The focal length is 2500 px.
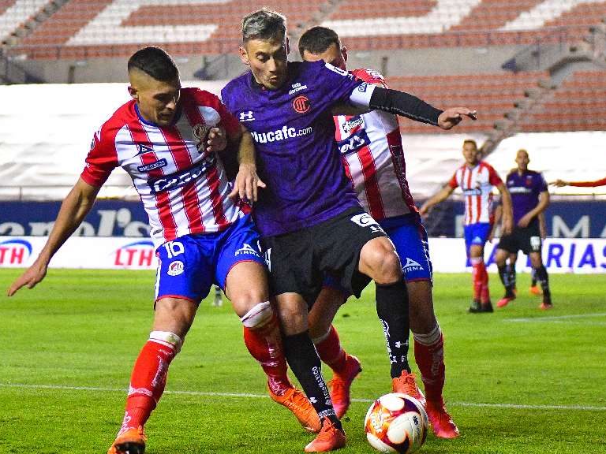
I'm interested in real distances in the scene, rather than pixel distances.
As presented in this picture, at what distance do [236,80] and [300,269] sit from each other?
3.43 ft

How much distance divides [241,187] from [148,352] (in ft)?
2.60

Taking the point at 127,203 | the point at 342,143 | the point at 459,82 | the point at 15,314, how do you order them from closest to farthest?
the point at 342,143 → the point at 15,314 → the point at 127,203 → the point at 459,82

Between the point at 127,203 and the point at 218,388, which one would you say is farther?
the point at 127,203

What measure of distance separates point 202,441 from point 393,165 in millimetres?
2284

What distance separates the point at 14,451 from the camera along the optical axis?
10.4 m

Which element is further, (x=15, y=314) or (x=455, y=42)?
(x=455, y=42)

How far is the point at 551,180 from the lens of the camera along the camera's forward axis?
56.8 metres

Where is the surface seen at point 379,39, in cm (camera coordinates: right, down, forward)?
(209, -514, 6850)

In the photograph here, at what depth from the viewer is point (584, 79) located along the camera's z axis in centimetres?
6244

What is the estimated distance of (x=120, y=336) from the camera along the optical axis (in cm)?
2326

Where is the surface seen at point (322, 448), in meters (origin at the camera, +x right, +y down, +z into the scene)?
(0.08, 0.92, 10.36)

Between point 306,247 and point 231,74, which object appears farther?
point 231,74

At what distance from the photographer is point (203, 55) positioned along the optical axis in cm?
6906

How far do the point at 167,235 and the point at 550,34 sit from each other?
54.7m

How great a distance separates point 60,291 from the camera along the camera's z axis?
37.3 metres

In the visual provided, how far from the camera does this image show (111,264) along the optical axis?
5209 cm

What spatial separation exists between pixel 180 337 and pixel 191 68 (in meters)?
58.8

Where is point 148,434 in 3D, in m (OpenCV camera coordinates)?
(-0.71, 0.95, 11.44)

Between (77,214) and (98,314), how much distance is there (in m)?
18.4

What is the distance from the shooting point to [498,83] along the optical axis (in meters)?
64.0

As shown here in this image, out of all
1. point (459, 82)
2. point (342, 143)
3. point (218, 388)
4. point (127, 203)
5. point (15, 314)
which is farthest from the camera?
point (459, 82)

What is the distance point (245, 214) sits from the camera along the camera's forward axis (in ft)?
35.8
